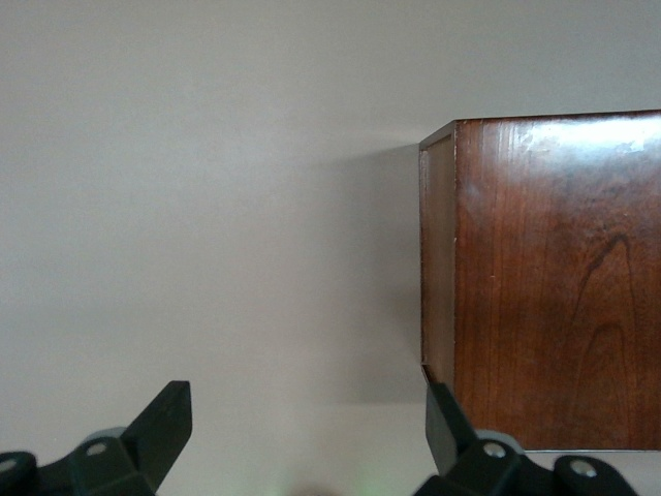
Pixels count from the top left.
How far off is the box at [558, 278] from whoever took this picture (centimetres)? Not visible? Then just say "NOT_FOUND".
39.1
